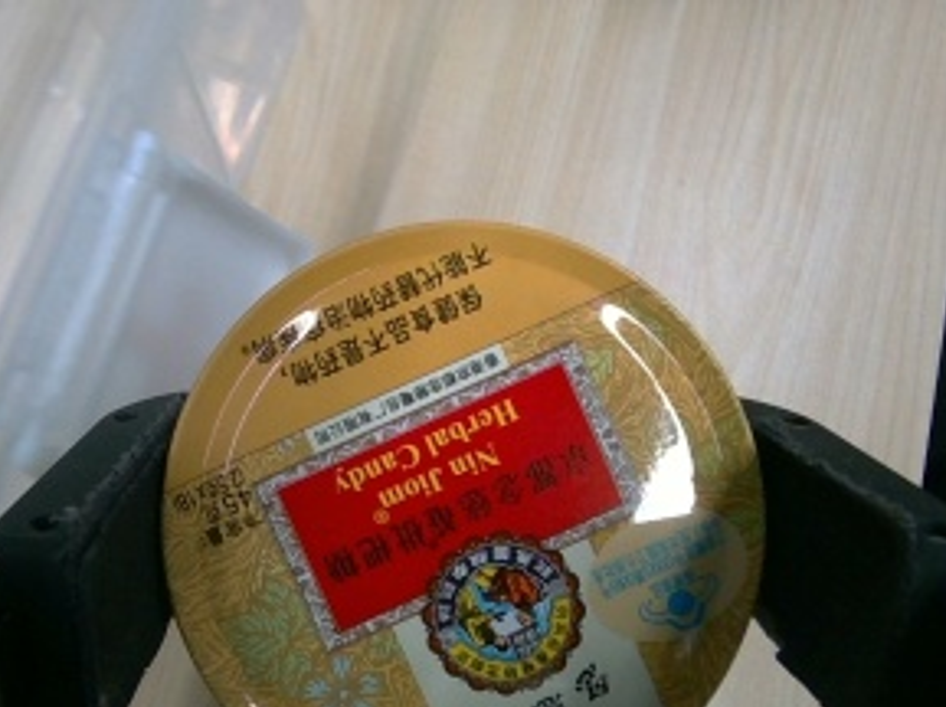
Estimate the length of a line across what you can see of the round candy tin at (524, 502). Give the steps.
Physical span ≈ 6.6 cm
Edge pixels: (165, 502), (761, 502)
Span in pixels = 761 − 165 = 596 px
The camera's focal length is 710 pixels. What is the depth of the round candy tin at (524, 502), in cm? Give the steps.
Distance = focal length × physical span ÷ span in pixels = 710 × 6.6 ÷ 596 = 7.9 cm
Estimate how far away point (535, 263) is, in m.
0.078
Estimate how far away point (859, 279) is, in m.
0.231
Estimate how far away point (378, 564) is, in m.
0.076
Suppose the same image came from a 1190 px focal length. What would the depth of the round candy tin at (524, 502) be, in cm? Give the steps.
Distance = focal length × physical span ÷ span in pixels = 1190 × 6.6 ÷ 596 = 13.2 cm
